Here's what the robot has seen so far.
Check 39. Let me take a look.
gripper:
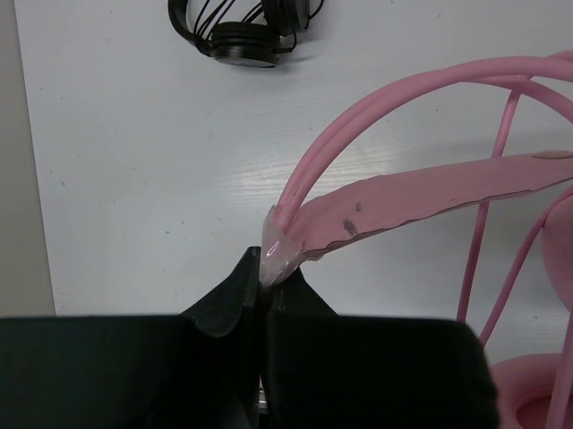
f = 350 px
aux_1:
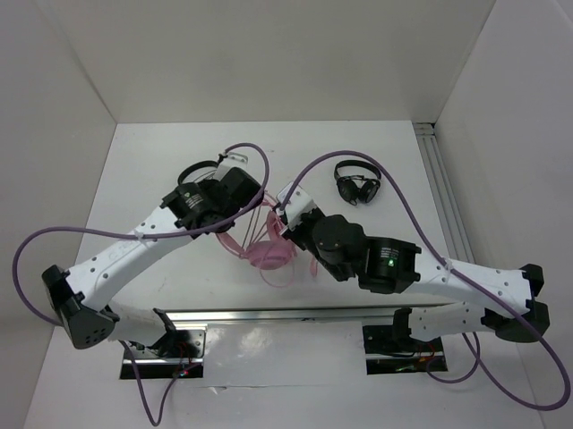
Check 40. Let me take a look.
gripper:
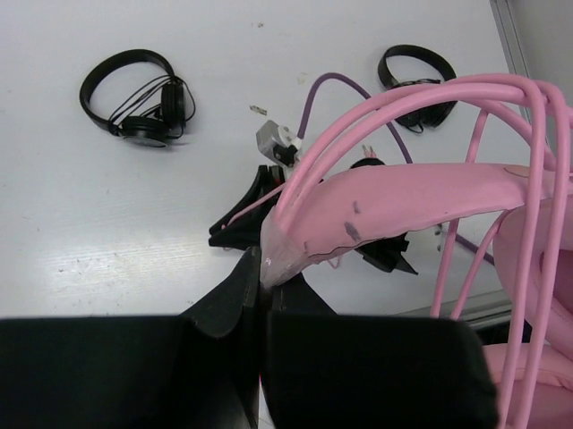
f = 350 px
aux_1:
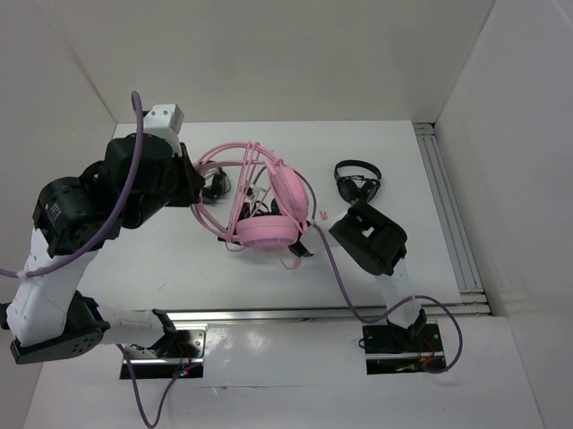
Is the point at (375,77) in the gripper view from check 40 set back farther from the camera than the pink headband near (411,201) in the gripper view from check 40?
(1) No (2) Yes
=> 2
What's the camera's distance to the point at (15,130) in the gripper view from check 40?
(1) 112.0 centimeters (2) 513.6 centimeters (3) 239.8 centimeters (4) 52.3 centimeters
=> 4
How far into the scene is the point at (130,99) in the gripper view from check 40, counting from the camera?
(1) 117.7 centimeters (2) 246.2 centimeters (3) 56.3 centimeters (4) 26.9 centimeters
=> 3
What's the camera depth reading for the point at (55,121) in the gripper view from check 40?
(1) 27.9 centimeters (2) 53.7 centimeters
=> 2
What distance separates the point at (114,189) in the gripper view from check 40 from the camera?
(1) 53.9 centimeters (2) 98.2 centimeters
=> 1
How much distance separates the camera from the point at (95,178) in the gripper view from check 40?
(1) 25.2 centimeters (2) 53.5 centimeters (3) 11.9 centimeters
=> 2
